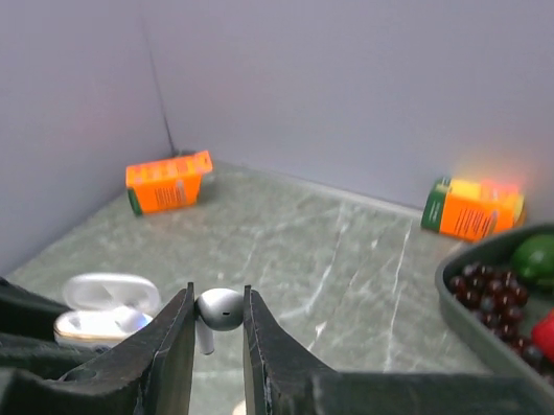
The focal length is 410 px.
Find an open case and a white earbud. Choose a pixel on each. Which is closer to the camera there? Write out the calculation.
Open case: at (105, 310), depth ≈ 22.4 cm
White earbud: at (223, 308), depth ≈ 12.1 cm
Depths: 12.1 < 22.4
Closer to the camera: white earbud
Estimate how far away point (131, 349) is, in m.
0.09
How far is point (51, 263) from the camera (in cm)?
71.1
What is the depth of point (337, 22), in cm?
62.4
